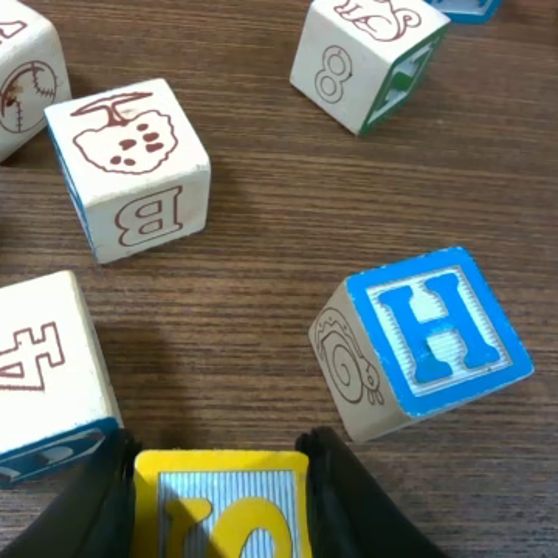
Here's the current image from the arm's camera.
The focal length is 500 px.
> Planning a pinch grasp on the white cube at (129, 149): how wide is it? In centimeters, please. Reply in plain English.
The estimated width of the white cube at (129, 149) is 3.0 cm.
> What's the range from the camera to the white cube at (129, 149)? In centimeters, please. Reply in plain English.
The depth of the white cube at (129, 149) is 11.2 cm.
